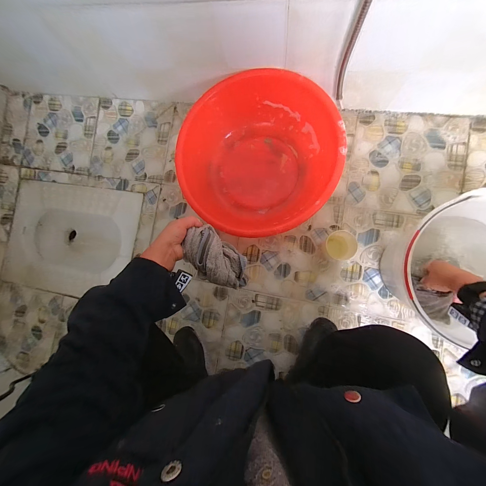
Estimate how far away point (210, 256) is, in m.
0.410
